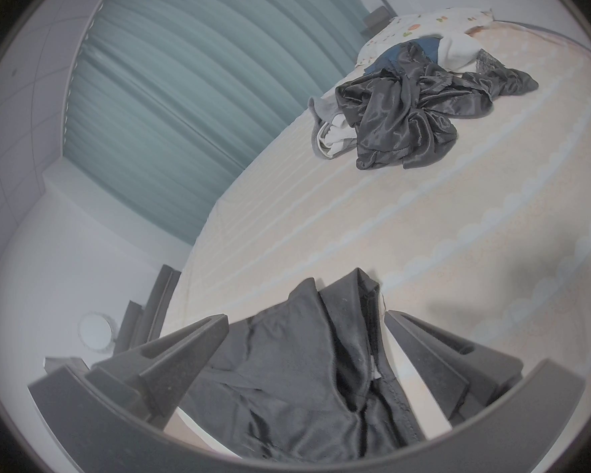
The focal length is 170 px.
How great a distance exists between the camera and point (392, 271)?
16.2 cm

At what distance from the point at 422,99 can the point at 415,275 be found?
230mm

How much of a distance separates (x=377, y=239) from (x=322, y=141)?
244mm

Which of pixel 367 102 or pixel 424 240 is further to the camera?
pixel 367 102

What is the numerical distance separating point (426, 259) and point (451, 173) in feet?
0.342

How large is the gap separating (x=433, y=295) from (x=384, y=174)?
0.576 ft

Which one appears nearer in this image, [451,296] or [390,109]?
[451,296]

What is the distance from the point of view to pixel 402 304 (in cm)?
14.0

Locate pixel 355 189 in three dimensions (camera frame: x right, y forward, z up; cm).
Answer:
(9.5, 25.8, 7.4)

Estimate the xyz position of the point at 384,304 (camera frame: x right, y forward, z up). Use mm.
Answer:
(86, 152, -67)

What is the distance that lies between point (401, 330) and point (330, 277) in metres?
0.149

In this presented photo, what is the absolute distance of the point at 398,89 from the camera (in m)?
0.163

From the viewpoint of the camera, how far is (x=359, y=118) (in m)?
0.216

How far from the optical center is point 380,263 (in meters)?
0.177

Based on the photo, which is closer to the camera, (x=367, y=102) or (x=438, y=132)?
(x=438, y=132)

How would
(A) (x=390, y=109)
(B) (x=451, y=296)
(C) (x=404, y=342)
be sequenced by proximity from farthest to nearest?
1. (A) (x=390, y=109)
2. (B) (x=451, y=296)
3. (C) (x=404, y=342)

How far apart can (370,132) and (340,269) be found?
19.7 cm

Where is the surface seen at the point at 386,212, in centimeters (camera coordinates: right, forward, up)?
(11.3, 19.8, 2.9)

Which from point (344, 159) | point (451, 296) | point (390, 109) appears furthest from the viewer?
point (344, 159)

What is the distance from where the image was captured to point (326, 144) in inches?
12.47

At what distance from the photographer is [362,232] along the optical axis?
216 mm

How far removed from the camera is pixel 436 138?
0.508ft

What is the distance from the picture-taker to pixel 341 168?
307mm
